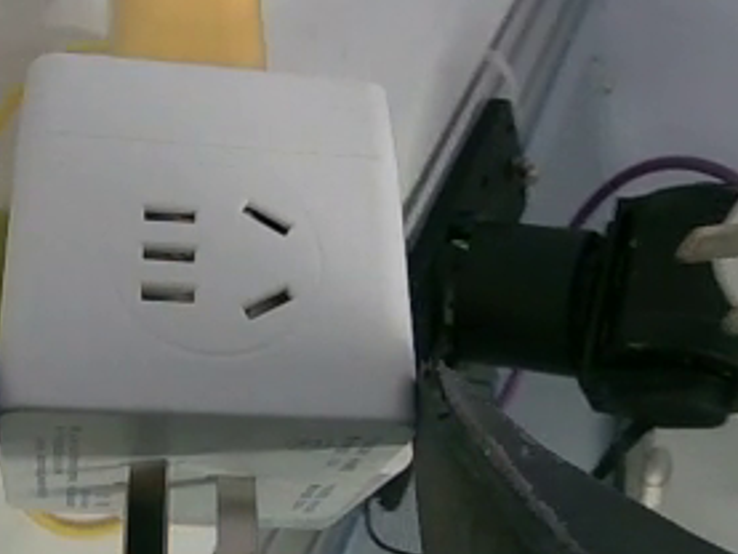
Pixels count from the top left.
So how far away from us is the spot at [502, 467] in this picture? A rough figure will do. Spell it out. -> one hundred five millimetres
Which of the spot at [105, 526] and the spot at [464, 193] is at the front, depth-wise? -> the spot at [105, 526]
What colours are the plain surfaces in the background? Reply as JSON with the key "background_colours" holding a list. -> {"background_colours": ["white", "pale blue-grey"]}
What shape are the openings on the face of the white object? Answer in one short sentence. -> They are narrow rectangular slots, three of them level and two slanted.
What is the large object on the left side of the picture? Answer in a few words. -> A white power socket cube
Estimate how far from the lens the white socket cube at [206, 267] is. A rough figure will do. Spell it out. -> one hundred forty-eight millimetres
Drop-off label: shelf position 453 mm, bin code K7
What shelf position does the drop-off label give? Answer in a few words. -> 453 mm
